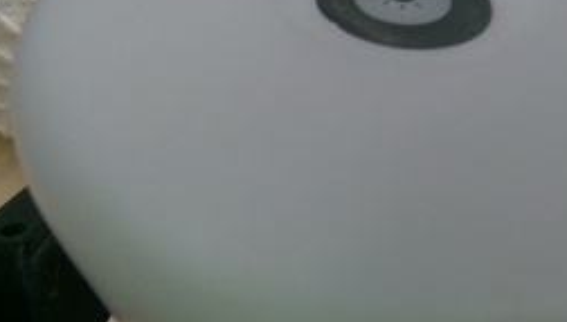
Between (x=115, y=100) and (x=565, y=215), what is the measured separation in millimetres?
36

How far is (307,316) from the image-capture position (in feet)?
0.102

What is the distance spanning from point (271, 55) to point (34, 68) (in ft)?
0.070

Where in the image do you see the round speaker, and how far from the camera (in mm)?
[406,174], 36 mm

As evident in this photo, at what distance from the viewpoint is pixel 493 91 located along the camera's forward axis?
0.135 ft

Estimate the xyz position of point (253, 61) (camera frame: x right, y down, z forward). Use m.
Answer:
(-0.003, -0.009, 0.044)

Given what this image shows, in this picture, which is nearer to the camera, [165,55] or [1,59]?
[165,55]

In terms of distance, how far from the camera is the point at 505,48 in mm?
45

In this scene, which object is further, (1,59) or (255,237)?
(1,59)

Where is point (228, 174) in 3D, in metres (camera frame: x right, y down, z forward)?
(-0.004, 0.001, 0.036)

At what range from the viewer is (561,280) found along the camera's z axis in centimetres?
3.0

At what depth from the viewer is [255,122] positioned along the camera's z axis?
3.9 centimetres

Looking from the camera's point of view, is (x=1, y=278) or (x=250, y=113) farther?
(x=1, y=278)

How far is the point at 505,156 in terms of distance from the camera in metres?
0.037

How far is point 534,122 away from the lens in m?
0.039

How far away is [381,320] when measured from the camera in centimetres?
3.0
